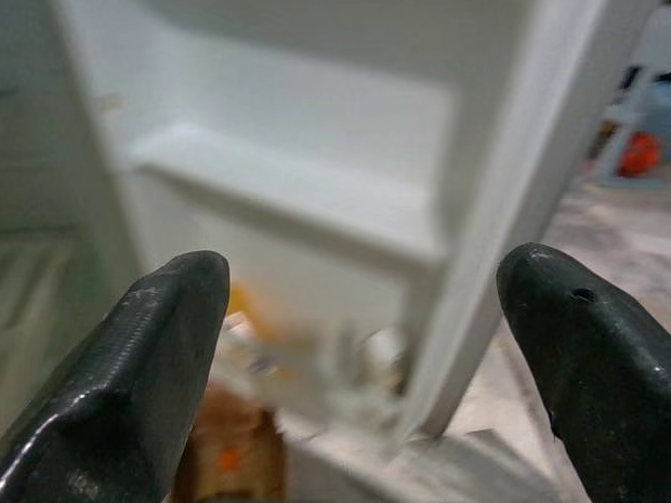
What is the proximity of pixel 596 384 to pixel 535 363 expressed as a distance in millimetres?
19

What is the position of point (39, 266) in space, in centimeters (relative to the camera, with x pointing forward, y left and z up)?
(50.8, 34.3, -1.8)

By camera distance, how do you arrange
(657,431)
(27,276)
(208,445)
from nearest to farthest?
(657,431), (27,276), (208,445)

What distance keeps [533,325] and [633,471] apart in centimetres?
3.1

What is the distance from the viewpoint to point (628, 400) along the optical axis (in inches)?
2.49

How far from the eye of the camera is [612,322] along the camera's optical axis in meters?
0.068

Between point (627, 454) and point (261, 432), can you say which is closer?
point (627, 454)

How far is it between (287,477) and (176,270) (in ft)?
2.920

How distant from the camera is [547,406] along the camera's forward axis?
8.3 centimetres

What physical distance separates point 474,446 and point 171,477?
3.097 ft

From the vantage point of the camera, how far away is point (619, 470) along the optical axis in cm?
6.5

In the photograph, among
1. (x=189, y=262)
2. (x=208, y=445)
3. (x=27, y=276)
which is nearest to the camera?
(x=189, y=262)

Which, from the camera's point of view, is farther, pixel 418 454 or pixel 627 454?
pixel 418 454

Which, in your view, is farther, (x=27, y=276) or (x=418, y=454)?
(x=418, y=454)

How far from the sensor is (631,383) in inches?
2.47

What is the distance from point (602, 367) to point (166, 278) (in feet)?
0.245

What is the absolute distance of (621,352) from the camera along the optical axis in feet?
0.212

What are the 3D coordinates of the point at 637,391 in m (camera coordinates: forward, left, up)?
(0.062, -0.043, -0.020)

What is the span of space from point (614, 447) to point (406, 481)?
0.891m

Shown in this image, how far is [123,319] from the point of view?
6.8cm

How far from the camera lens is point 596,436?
69mm

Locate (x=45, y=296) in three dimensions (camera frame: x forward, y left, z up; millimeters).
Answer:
(515, 340, -53)

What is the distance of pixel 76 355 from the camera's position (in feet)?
0.204
